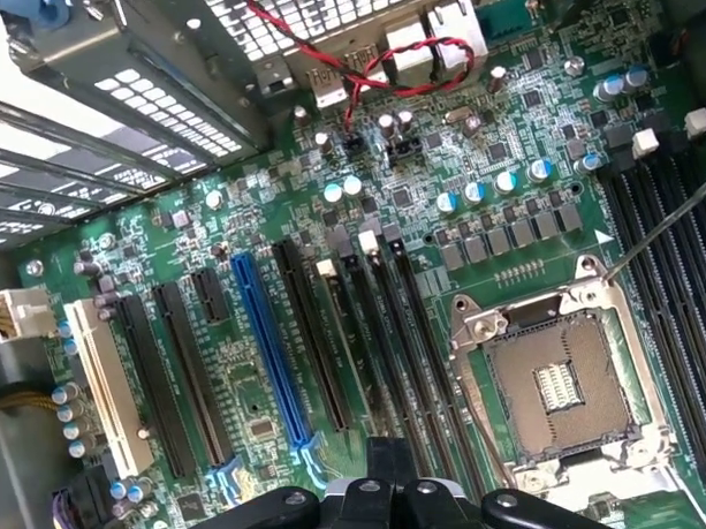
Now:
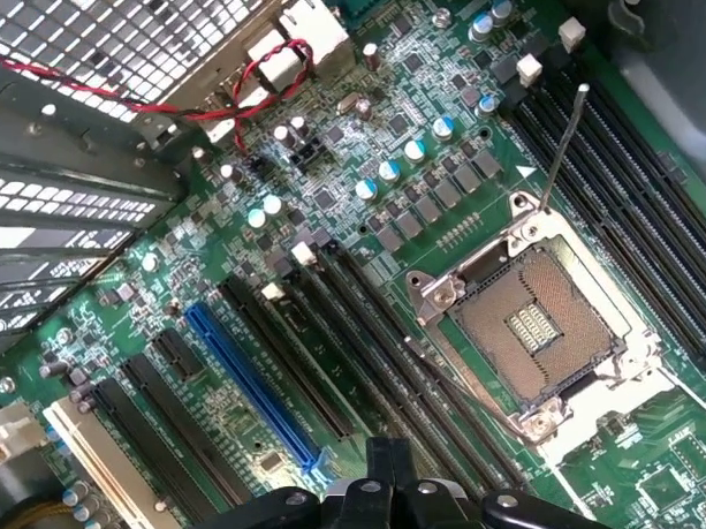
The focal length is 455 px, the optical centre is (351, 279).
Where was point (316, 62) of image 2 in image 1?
[448, 67]
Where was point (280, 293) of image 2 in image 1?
[333, 271]
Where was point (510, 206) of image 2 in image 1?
[576, 266]
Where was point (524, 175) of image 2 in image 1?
[599, 241]
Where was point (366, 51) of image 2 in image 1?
[495, 72]
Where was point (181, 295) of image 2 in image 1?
[232, 241]
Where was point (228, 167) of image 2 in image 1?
[323, 136]
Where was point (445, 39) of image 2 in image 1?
[569, 87]
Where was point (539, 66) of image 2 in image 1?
[656, 143]
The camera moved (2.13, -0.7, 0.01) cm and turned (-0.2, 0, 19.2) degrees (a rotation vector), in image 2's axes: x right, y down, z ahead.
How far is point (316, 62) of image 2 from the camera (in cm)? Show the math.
Match in image 1: (448, 67)
Lens distortion: small
With the camera's turn undone = (448, 67) rotated by (0.2, 0, -19.2) degrees = (373, 45)
Disparity in x = 373 - 316 = 57 px
Pixels from centre = 373 - 351 = 22 px
Depth = (focal length · move right - pixels from centre · move ahead) / disparity = (455 · 2.13 - 22 · 0.01) / 57 = (969.15 - 0.22) / 57 = 968.93 / 57 = 17.0 cm
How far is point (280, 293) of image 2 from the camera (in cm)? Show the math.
Match in image 1: (333, 271)
Lens distortion: small
With the camera's turn undone = (333, 271) rotated by (0.2, 0, -19.2) degrees = (331, 276)
Disparity in x = 331 - 280 = 51 px
Pixels from centre = 331 - 351 = -20 px
Depth = (focal length · move right - pixels from centre · move ahead) / disparity = (455 · 2.13 - (-20) · 0.01) / 51 = (969.15 - (-0.2)) / 51 = 969.35 / 51 = 19.0 cm
